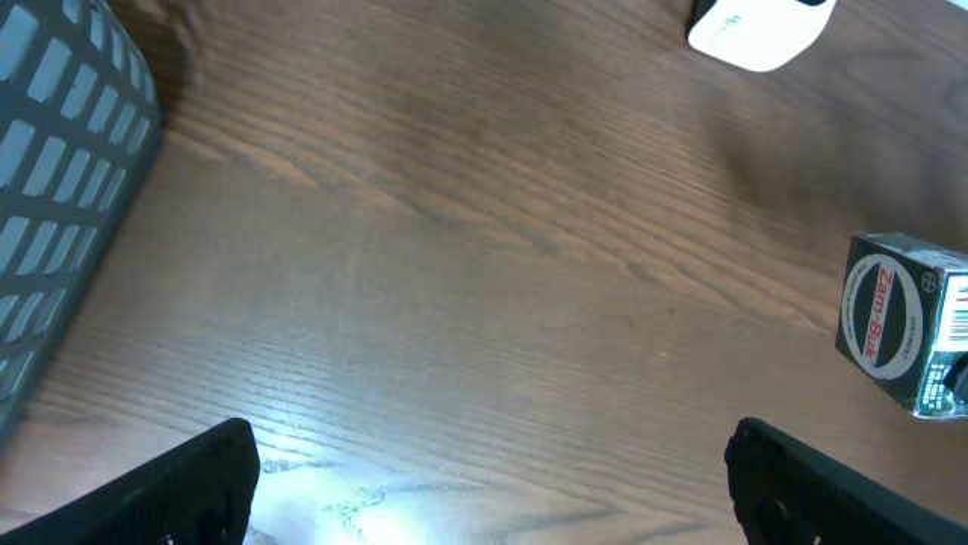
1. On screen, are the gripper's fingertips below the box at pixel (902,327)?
Yes
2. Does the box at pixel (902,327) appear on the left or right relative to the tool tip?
Right
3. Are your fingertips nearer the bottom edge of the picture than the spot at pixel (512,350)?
Yes
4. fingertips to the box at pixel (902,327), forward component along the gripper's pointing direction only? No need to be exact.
Approx. 10 centimeters
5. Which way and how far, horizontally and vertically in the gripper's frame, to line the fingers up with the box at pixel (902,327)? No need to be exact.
17 centimeters right and 4 centimeters down
